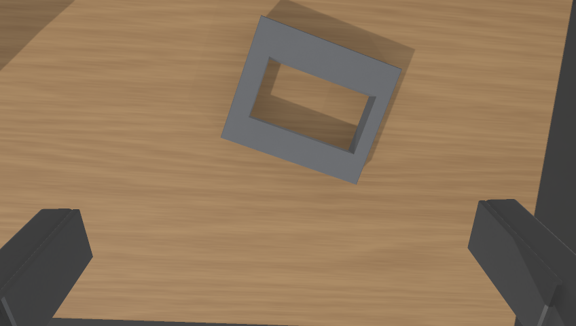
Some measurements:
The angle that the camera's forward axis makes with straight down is 10°.
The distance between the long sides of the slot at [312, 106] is 3.7 cm.
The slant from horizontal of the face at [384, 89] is 0°.
